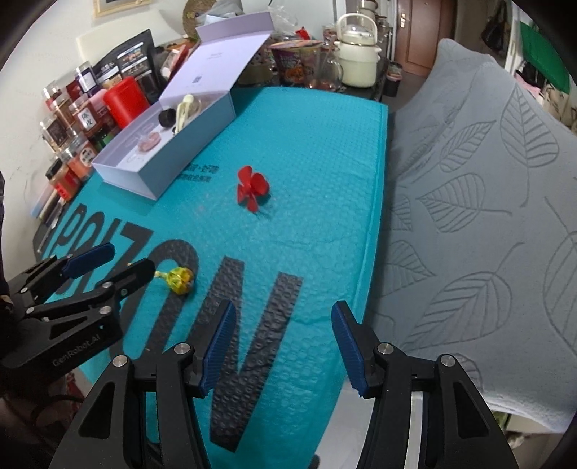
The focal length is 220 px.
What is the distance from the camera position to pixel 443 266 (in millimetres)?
222

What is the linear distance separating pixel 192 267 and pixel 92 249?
0.360ft

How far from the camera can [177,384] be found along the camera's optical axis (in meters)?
0.06

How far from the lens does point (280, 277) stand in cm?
20.7

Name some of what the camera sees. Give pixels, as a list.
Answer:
- grey leaf-pattern cushion (487,217)

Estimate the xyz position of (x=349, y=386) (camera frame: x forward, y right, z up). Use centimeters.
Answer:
(14.8, 5.4, -11.4)

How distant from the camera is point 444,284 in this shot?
211 millimetres

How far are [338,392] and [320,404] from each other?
1.8 cm

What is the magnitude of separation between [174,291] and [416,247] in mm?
319

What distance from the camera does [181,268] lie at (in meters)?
0.20

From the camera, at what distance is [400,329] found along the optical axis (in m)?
0.25

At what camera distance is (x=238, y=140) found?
322mm

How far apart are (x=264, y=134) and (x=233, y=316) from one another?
299mm

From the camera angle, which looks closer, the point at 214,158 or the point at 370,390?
the point at 370,390

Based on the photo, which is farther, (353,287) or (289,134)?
(289,134)

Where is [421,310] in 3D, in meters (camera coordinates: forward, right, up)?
(0.230, 0.171, -0.080)

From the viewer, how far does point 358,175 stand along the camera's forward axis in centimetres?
25.1

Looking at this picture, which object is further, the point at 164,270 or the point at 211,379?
the point at 164,270
